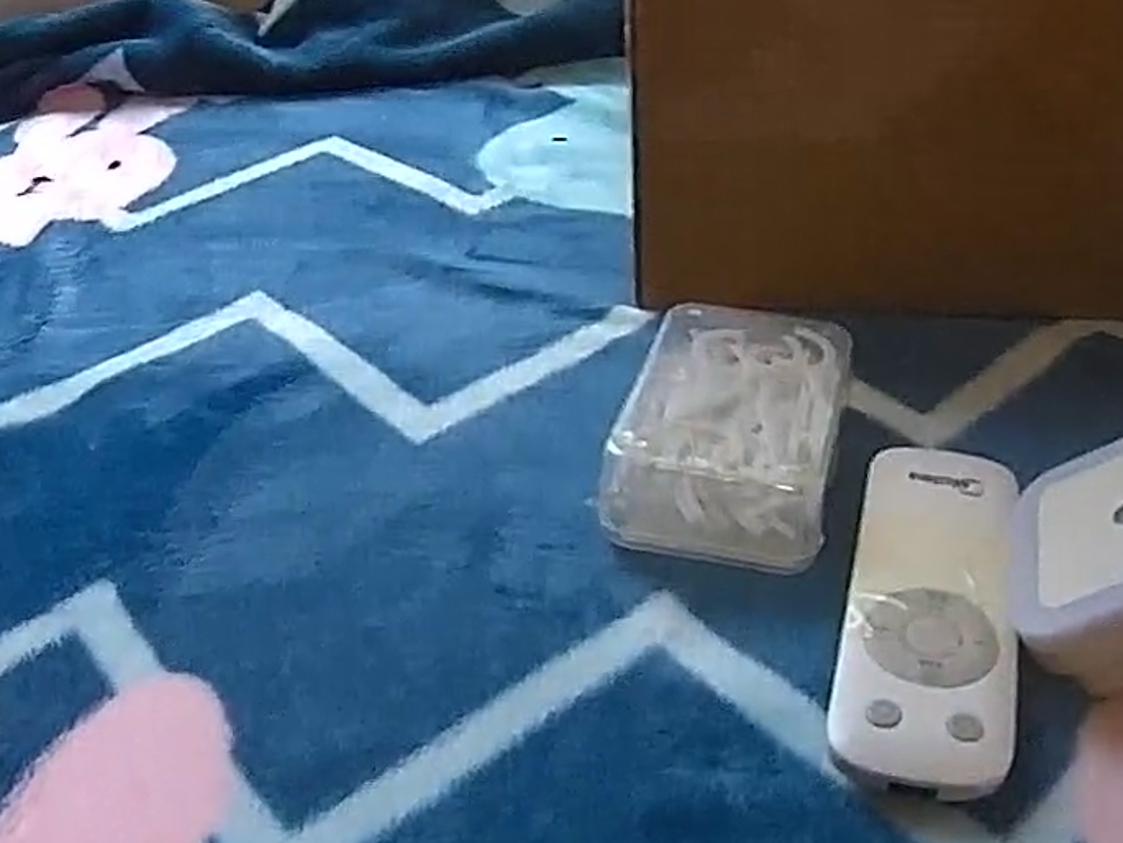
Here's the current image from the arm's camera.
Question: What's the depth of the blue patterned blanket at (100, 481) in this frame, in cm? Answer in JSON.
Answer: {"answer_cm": 35.3}

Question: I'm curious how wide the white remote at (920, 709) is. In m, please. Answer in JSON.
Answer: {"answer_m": 0.040}

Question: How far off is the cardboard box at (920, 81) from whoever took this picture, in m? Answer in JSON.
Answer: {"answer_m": 0.349}

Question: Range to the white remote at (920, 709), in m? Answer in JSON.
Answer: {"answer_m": 0.262}

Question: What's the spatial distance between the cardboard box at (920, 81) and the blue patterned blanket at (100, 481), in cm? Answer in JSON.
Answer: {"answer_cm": 28.2}

